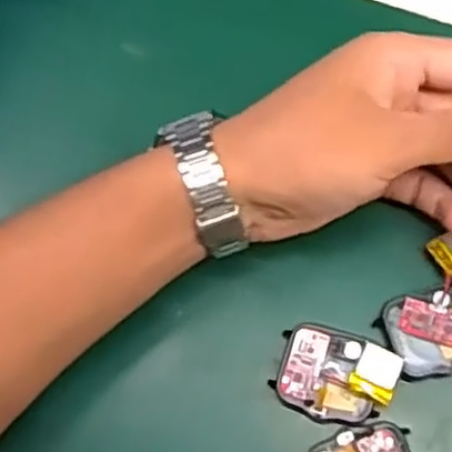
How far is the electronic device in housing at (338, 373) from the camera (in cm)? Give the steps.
Edge pixels: (281, 358), (393, 396)
Actual size ≈ 5.1 cm
Apparent size = √((393 − 281)² + (396 − 358)²) = 118 px
Focal length ≈ 760 px
Depth = focal length × actual size / apparent size = 760 × 5.1 / 118 = 32.8 cm
